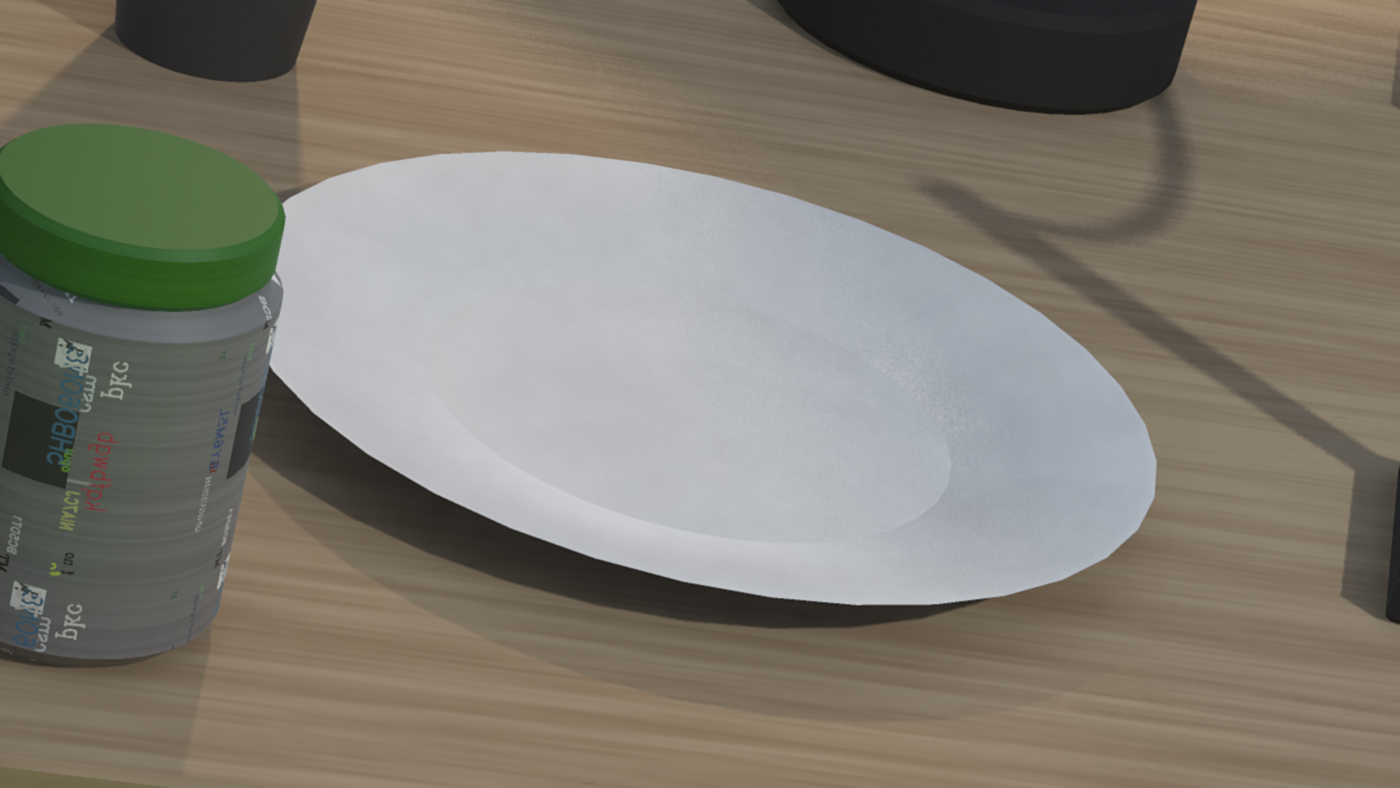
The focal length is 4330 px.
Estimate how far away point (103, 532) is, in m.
0.943
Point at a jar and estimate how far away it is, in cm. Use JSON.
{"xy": [126, 385], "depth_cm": 92.7}
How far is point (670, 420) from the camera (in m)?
1.135
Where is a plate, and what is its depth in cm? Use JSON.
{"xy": [704, 379], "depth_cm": 116.1}
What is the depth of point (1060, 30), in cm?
138.8
